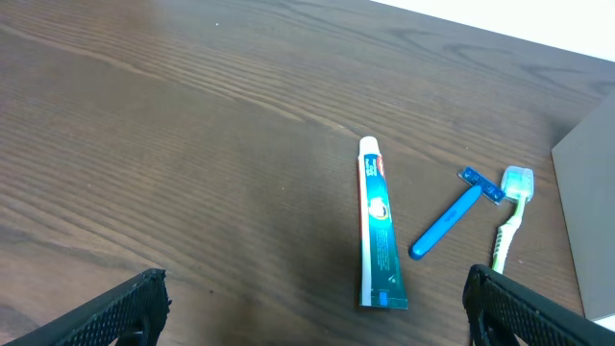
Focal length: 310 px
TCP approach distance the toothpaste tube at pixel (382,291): 8.2 centimeters
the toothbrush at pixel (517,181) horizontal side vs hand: Right
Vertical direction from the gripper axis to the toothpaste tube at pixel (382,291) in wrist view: Down
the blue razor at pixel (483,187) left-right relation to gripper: Right
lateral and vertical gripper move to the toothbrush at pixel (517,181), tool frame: 18.9 centimeters to the right, then 5.7 centimeters down
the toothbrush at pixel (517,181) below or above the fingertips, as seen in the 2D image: Above
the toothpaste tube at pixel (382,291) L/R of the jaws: Right
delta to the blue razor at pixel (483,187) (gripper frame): 15.6 centimeters to the right, then 6.2 centimeters down, then 17.4 centimeters forward
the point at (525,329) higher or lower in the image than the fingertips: Lower
